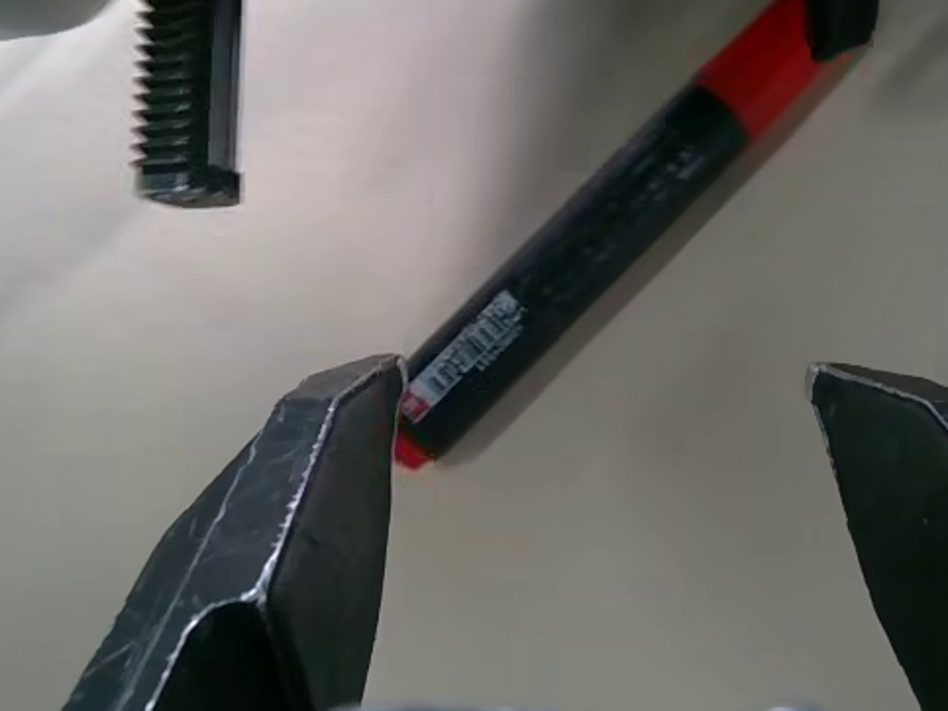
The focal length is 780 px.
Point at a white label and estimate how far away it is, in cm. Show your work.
Location: (487, 336)
Endpoints: (407, 415), (519, 302)
Span in pixels = sqrt((519 - 407)^2 + (415 - 302)^2) = 159 px
Physical span: about 3.1 cm
Depth = focal length * physical span / span in pixels = 780 * 3.1 / 159 = 15.2 cm
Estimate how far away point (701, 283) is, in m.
0.146
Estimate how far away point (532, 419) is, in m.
0.150
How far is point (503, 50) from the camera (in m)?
0.168
